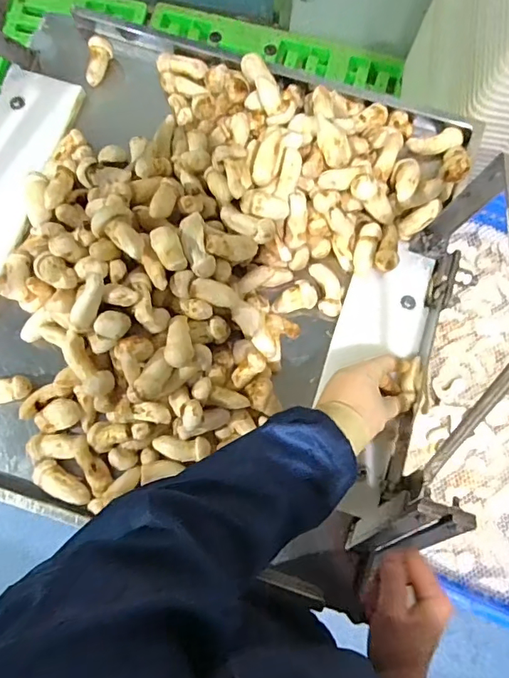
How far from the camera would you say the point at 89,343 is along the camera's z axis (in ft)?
1.709

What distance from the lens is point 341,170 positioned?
1.749 feet

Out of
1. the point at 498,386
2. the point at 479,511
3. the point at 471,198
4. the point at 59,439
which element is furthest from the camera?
the point at 479,511

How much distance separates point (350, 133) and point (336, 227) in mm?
105

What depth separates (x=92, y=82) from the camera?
624 millimetres

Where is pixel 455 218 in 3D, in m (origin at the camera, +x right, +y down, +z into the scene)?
(0.212, -0.127, 0.518)

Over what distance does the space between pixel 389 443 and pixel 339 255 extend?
222 millimetres

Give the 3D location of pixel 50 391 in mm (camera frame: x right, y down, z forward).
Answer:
(-226, 59, 545)

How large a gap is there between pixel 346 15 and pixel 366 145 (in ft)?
3.656

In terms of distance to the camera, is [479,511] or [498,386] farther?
[479,511]

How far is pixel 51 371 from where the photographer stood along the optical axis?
570mm

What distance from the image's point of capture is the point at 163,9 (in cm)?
144.4

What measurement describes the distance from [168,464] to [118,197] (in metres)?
0.291

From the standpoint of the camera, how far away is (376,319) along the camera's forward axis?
0.569 m

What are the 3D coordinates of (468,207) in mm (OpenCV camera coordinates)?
(216, -133, 496)

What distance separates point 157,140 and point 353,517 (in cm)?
49.5

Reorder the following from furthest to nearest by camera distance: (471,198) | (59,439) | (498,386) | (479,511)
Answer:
(479,511)
(59,439)
(471,198)
(498,386)

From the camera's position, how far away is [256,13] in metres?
1.499

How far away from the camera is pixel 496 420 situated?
765 millimetres

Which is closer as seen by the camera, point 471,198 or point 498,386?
point 498,386

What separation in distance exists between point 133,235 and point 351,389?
26.4 centimetres

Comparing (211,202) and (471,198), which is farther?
(211,202)

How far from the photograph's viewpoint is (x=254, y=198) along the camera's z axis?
1.731ft
